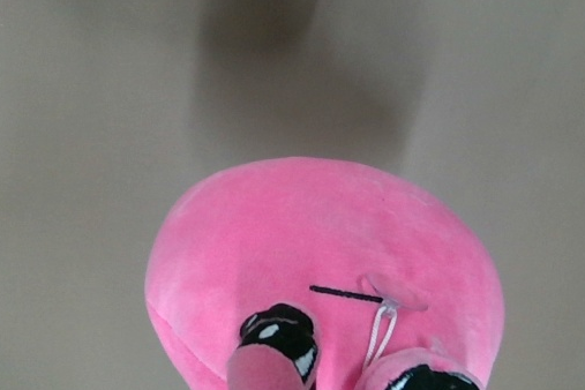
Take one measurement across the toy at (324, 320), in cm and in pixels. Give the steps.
Real size: about 15.4 cm
Endpoints: (160, 339), (502, 301)
Size in the image = sqrt((502 - 160)^2 + (339 - 301)^2) = 344 px
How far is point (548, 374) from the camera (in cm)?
55.2
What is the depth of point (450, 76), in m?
0.423
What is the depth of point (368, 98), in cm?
43.0
